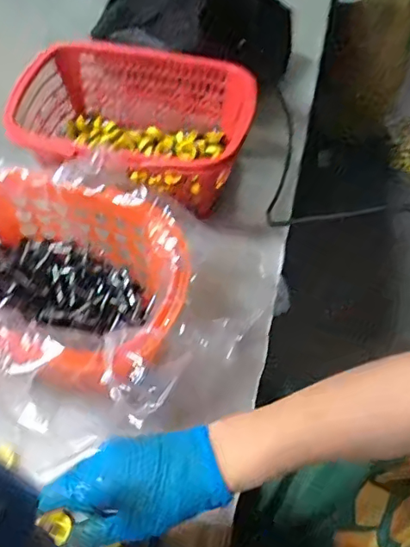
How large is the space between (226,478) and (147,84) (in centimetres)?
56.9

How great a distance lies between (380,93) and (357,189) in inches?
11.13

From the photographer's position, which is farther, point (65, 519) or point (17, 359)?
point (17, 359)

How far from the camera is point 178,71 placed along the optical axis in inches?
27.24

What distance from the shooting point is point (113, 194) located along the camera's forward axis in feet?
1.65

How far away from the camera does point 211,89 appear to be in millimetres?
699

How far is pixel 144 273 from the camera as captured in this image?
0.56 m

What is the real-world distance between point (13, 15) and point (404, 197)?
1.13 meters

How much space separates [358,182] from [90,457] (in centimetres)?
140.1

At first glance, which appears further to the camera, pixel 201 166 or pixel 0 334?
pixel 201 166

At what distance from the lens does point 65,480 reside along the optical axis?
0.31 meters

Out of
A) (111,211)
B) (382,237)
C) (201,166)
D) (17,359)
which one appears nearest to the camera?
(17,359)

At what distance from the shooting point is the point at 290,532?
457 millimetres

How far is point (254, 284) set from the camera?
618 mm

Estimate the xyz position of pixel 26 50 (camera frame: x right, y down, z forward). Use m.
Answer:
(-0.371, -0.455, 1.109)

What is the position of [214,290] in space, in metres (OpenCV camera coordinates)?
(0.012, 0.023, 0.617)

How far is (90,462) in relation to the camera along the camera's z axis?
31.6cm

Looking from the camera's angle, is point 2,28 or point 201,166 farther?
point 2,28

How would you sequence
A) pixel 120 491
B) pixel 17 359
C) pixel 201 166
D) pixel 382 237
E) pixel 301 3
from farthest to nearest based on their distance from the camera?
1. pixel 382 237
2. pixel 301 3
3. pixel 201 166
4. pixel 17 359
5. pixel 120 491

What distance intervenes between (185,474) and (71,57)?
57.6cm

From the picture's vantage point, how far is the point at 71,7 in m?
1.04

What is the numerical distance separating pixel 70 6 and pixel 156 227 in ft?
2.43

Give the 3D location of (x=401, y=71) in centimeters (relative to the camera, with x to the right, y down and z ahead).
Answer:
(49.2, -49.6, 134.3)
